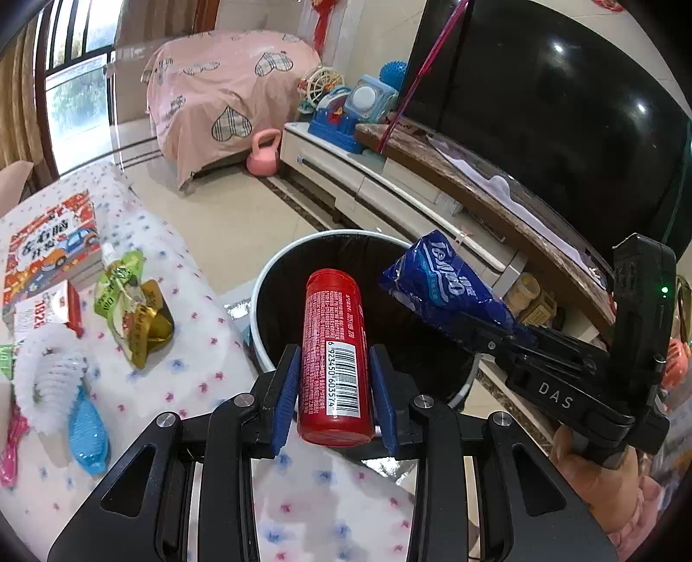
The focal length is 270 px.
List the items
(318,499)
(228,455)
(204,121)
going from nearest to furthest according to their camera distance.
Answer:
1. (228,455)
2. (318,499)
3. (204,121)

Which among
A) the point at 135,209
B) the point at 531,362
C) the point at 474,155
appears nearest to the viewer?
the point at 531,362

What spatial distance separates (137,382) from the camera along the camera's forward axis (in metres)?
0.157

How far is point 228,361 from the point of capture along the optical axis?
0.185 metres

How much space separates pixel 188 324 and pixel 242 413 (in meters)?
0.155

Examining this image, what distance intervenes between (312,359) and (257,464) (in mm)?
105

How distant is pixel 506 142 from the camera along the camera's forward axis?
0.659 meters

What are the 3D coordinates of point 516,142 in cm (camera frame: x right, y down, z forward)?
(60.6, -46.9, 63.3)

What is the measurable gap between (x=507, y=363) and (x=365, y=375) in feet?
0.278

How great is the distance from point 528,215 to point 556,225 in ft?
0.518

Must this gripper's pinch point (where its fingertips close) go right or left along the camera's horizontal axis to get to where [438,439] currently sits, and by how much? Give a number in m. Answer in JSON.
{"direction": "right", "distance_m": 0.030}

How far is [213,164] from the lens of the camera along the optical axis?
47.42 inches

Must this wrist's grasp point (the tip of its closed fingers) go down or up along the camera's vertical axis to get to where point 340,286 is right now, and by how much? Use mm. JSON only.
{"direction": "up", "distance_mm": 33}

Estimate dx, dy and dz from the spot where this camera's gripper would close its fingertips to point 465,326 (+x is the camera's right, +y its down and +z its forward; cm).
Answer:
(8.8, -0.7, 2.9)

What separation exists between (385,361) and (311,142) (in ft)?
3.818

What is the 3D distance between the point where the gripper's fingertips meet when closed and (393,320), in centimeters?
18.9

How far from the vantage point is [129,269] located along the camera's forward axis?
194mm

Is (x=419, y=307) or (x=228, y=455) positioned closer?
(x=228, y=455)

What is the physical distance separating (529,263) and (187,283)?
92.6 cm

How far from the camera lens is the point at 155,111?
110.5 centimetres

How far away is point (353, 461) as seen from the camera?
0.523 feet

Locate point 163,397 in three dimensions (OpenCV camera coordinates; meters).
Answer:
(-0.127, 0.085, 0.157)

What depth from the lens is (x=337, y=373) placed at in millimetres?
102

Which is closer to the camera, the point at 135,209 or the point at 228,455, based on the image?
the point at 228,455

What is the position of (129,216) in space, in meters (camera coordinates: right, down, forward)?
(-0.268, -0.089, 0.269)

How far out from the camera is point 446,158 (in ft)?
2.613
